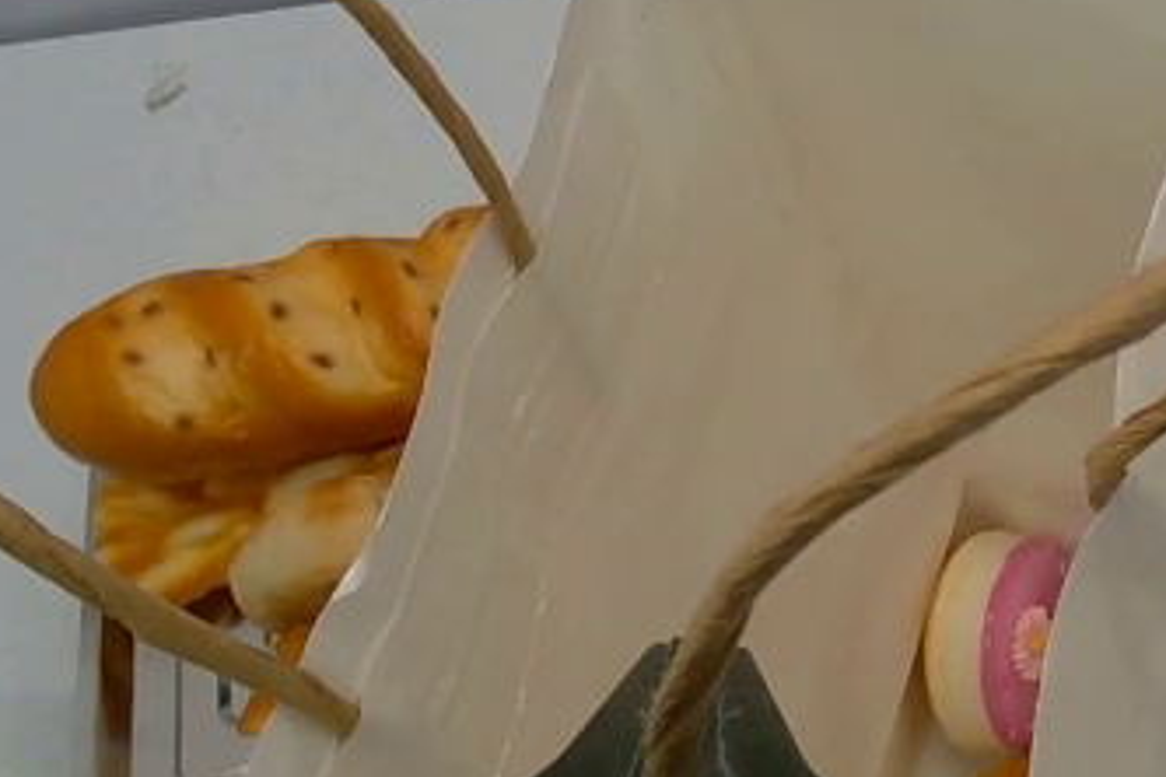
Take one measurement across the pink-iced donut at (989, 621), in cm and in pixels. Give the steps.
Physical size: about 6.8 cm
Edges: (964, 751), (1010, 532)
Size in pixels = sqrt((1010 - 964)^2 + (751 - 532)^2) = 224 px
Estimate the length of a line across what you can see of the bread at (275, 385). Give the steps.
Physical size: about 7.6 cm
Edges: (249, 268), (293, 462)
Size in pixels = sqrt((293 - 249)^2 + (462 - 268)^2) = 199 px
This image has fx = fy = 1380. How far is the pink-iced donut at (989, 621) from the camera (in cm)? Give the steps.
Depth = focal length * physical size / size in pixels = 1380 * 6.8 / 224 = 41.9 cm
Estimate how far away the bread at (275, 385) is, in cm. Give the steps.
Depth = focal length * physical size / size in pixels = 1380 * 7.6 / 199 = 52.7 cm
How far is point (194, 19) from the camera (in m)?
0.78
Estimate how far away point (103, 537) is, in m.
0.59
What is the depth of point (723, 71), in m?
0.25
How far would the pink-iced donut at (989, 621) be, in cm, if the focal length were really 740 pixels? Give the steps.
Depth = focal length * physical size / size in pixels = 740 * 6.8 / 224 = 22.5 cm
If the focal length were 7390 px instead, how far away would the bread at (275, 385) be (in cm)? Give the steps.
Depth = focal length * physical size / size in pixels = 7390 * 7.6 / 199 = 282.2 cm
